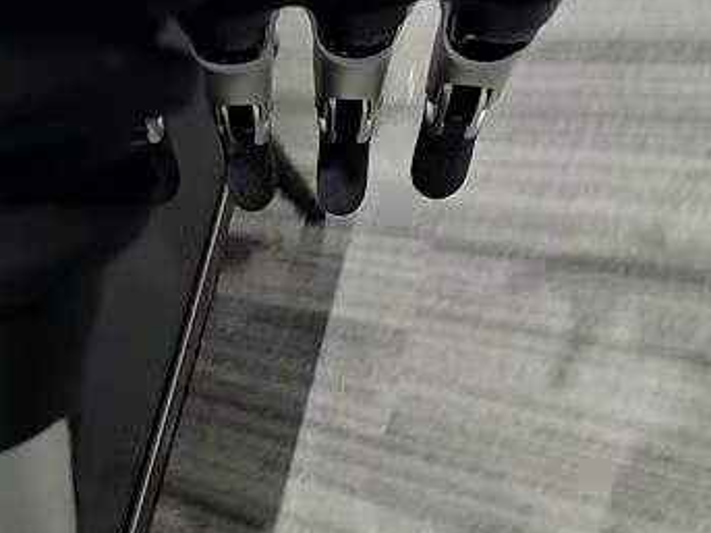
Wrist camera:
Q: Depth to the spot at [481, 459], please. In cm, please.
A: About 59.3 centimeters
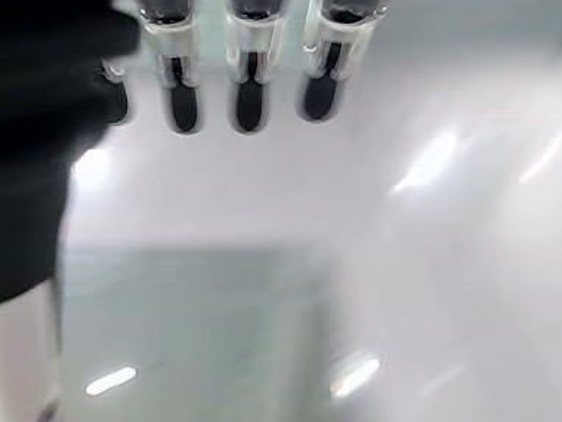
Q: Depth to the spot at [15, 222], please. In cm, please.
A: About 6.3 centimeters
